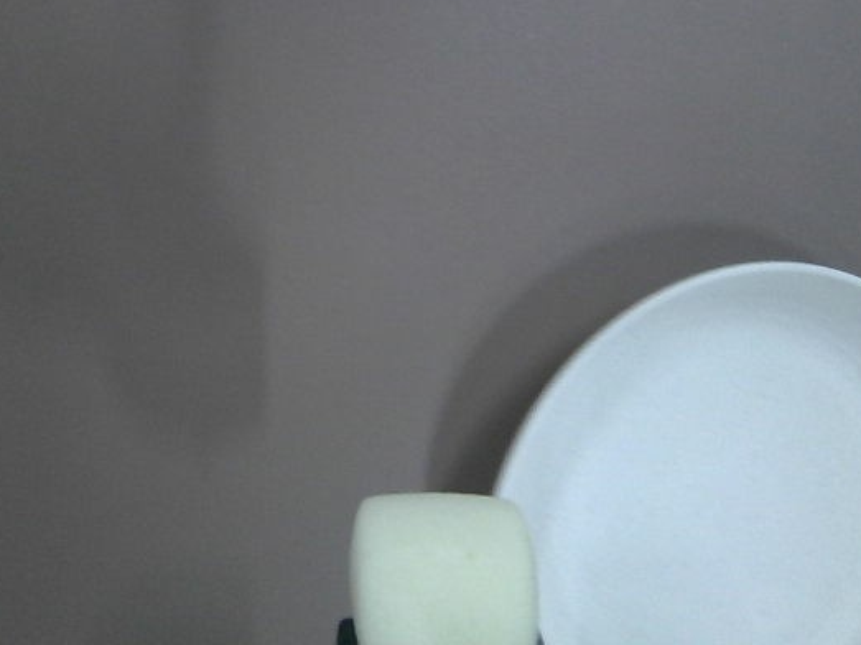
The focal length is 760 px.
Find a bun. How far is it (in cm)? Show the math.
Pixel: (445, 566)
Opposite edges: (351, 569), (532, 569)
Apparent span = 532 − 351 = 181 px
Physical span ≈ 3.1 cm
Distance from the camera = focal length × physical span ÷ apparent span = 760 × 3.1 ÷ 181 = 13.0 cm
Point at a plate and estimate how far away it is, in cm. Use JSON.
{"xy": [728, 463], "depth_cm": 29.5}
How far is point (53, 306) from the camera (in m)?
0.246
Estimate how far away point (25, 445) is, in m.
0.250
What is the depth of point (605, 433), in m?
0.283
